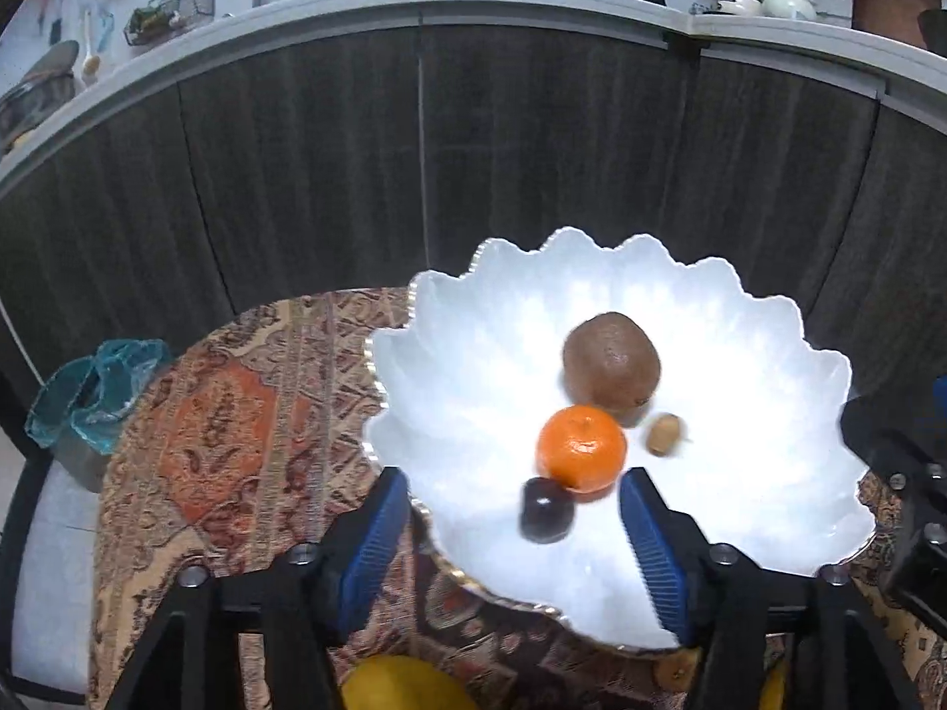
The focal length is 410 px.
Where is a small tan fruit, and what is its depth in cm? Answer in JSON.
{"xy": [665, 435], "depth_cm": 21.6}
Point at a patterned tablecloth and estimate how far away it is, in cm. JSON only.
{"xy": [253, 437], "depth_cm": 22.1}
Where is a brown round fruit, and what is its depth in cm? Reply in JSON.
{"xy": [612, 367], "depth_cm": 22.0}
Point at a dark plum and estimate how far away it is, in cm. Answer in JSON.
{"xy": [548, 510], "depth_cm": 17.8}
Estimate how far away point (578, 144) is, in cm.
59.7
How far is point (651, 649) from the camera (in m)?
0.095
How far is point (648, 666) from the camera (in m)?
0.143
